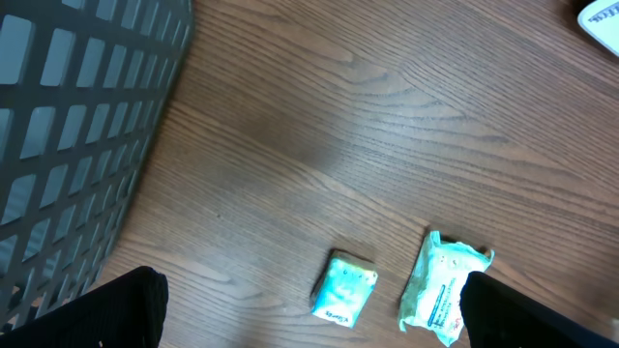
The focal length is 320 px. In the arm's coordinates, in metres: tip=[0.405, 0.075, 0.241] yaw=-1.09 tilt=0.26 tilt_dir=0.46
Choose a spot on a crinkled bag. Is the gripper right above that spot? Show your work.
Crinkled bag: pixel (448, 260)
Where the gripper would land: (308, 161)
Gap right in the image: about 0.150 m
Gap up in the image: about -0.103 m
Image right, in the arm's axes = (cos(yaw), sin(yaw)) = (cos(-1.09), sin(-1.09)) = (0.462, -0.887)
Image up, in the arm's axes = (-sin(yaw), cos(yaw)) = (0.887, 0.462)
Move = gap right * image right + gap up * image up = 0.150 * (0.462, -0.887) + (-0.103) * (0.887, 0.462) = (-0.022, -0.181) m
Target = tip + move = (0.405, 0.075) + (-0.022, -0.181) = (0.383, -0.106) m
Distance to move = sqrt((-0.022)^2 + (-0.181)^2) = 0.182 m
Lined up (within 0.02 m)? 0.182 >= 0.02, so no
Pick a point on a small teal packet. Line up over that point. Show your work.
Small teal packet: pixel (346, 283)
Where the gripper would land: (308, 161)
Gap right in the image: about 0.041 m
Gap up in the image: about -0.129 m
Image right, in the arm's axes = (cos(yaw), sin(yaw)) = (cos(-1.09), sin(-1.09)) = (0.462, -0.887)
Image up, in the arm's axes = (-sin(yaw), cos(yaw)) = (0.887, 0.462)
Move = gap right * image right + gap up * image up = 0.041 * (0.462, -0.887) + (-0.129) * (0.887, 0.462) = (-0.095, -0.096) m
Target = tip + move = (0.405, 0.075) + (-0.095, -0.096) = (0.310, -0.021) m
Distance to move = sqrt((-0.095)^2 + (-0.096)^2) = 0.135 m
Lined up to begin with (within 0.02 m)? 0.135 >= 0.02, so no
